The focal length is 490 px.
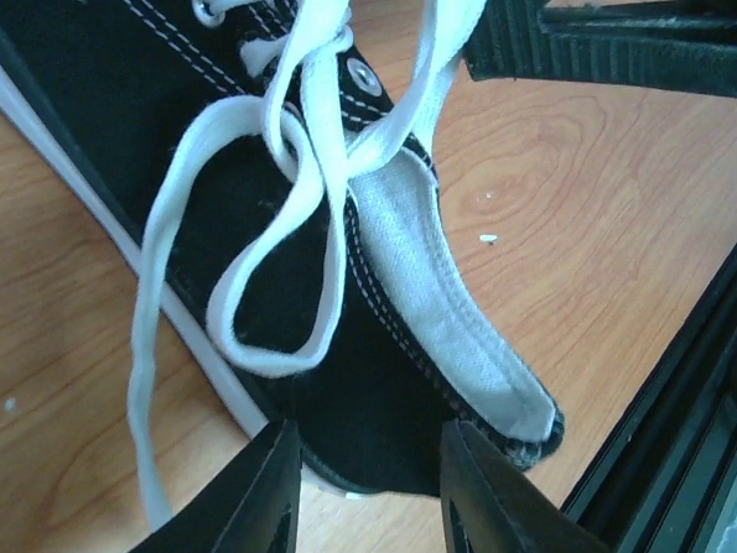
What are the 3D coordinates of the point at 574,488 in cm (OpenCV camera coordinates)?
(9.2, 9.5, 21.6)

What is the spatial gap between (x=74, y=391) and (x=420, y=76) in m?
0.110

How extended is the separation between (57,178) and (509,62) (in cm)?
11.4

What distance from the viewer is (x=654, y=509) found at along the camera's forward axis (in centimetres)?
24.3

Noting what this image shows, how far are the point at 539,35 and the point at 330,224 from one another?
2.14 inches

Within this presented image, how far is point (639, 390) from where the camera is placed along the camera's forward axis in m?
0.254

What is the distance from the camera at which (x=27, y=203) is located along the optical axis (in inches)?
4.73

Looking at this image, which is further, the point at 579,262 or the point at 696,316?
the point at 696,316

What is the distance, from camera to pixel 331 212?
0.096 m

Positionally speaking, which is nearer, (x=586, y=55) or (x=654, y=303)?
(x=586, y=55)

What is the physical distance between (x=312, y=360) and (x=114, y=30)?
0.284 ft

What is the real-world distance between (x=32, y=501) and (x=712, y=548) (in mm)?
325

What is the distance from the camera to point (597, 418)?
0.755 ft

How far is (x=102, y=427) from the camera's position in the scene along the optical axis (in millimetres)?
121

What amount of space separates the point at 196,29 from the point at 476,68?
6.6 cm

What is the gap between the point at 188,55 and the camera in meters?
0.113

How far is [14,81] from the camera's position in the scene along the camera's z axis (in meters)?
0.101

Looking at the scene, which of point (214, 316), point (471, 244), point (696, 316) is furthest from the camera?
point (696, 316)

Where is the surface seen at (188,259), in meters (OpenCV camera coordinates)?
(-0.041, -0.004, 0.112)

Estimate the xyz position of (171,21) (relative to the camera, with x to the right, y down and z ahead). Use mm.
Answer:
(-46, -59, 112)

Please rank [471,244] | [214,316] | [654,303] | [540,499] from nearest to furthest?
[540,499] < [214,316] < [471,244] < [654,303]

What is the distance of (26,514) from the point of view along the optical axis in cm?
11.1

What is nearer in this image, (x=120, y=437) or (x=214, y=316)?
(x=214, y=316)
